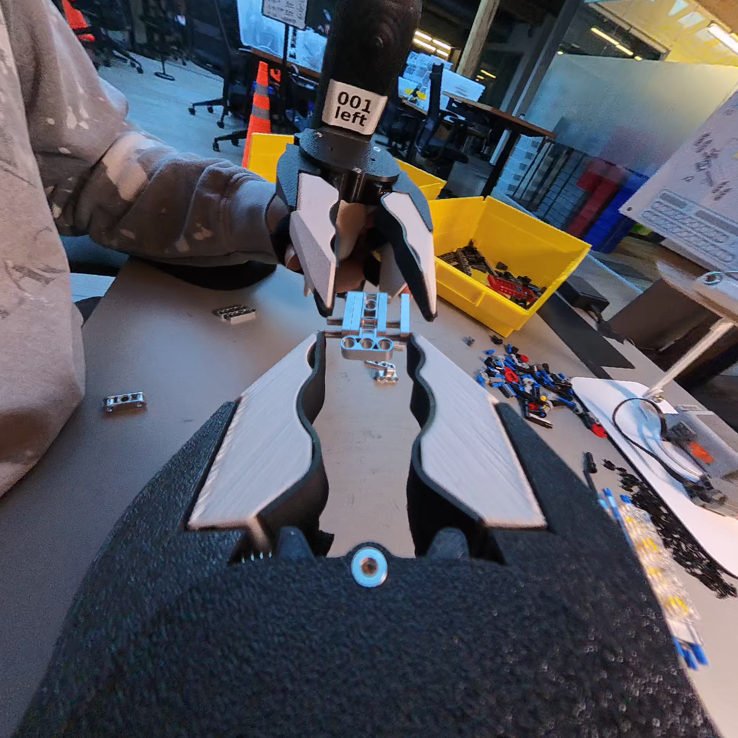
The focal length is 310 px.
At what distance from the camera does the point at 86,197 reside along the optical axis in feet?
0.840

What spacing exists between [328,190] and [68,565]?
0.792ft

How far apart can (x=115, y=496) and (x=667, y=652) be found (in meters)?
0.230

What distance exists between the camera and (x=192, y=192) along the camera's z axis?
27.7 centimetres

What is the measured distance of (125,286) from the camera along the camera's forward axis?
0.965 feet

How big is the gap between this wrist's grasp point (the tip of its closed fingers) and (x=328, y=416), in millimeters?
121

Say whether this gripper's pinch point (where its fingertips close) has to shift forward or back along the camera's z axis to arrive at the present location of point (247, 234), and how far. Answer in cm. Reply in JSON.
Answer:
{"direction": "forward", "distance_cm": 13.8}

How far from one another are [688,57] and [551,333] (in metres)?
5.475

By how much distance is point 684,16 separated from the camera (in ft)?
11.176

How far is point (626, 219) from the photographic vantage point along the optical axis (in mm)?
3996

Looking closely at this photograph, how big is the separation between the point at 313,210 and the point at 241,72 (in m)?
3.317

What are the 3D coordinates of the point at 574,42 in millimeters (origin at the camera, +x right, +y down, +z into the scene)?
(2907, -4606, 4372)

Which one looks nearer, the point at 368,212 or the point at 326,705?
the point at 326,705

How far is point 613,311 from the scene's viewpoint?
281.4cm

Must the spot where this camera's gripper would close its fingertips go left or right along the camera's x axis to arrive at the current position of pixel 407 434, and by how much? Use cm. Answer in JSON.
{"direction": "right", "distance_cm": 3.3}

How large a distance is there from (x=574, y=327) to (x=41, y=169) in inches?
26.58

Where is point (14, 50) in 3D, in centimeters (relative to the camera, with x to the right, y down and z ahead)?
(-22.2, -19.9, 19.4)

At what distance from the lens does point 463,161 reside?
3140 mm

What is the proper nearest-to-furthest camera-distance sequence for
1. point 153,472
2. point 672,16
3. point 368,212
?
point 153,472
point 368,212
point 672,16

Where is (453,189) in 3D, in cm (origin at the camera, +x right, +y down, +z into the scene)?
(115.0, -244.4, 422.1)

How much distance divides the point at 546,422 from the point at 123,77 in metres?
5.422

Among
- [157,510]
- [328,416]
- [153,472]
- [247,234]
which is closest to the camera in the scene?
[157,510]

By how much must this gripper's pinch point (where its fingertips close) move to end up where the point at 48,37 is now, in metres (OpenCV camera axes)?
(-0.210, -0.203, 0.051)

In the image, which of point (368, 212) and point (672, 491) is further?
point (672, 491)

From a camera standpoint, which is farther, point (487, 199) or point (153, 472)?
point (487, 199)

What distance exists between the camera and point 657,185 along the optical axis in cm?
31.1

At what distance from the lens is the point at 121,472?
184 mm
